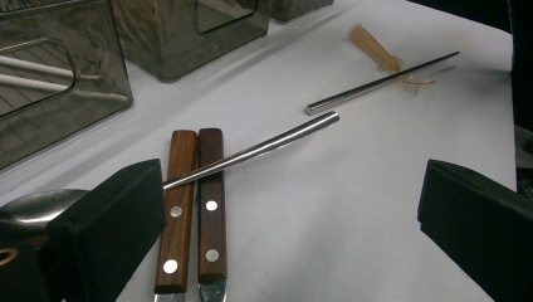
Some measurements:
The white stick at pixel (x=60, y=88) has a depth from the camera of 15.4cm.
